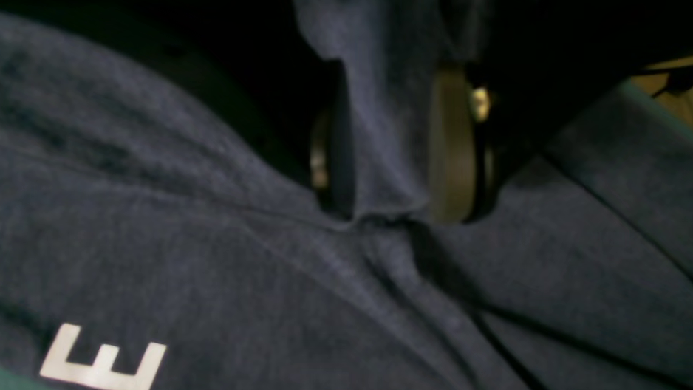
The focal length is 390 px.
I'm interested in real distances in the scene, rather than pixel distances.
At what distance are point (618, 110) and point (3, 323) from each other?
11.19 inches

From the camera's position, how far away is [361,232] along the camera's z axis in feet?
0.56

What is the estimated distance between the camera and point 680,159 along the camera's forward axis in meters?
0.21

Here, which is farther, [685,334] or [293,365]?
[685,334]

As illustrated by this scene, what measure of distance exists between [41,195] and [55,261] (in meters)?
0.02

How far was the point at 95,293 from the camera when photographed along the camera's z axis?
0.16 m

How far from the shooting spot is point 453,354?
19.6 cm

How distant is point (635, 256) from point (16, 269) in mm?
286

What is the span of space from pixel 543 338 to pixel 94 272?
208mm

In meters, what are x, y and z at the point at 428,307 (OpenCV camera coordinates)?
(0.038, 0.052, 0.185)

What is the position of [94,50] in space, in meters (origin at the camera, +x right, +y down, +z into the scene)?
(-0.085, -0.049, 0.144)

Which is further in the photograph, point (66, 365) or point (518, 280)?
point (518, 280)

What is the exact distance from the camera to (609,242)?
0.21 m

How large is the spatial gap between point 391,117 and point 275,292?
8.8 centimetres

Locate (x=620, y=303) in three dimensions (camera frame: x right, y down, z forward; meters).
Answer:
(0.160, 0.064, 0.224)

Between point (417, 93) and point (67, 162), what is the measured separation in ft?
0.42

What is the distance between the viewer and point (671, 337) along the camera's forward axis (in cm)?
23.6

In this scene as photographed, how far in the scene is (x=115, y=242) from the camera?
0.16m

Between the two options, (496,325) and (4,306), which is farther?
(496,325)

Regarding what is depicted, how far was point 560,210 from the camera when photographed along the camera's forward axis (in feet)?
0.66

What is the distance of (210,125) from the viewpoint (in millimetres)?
157
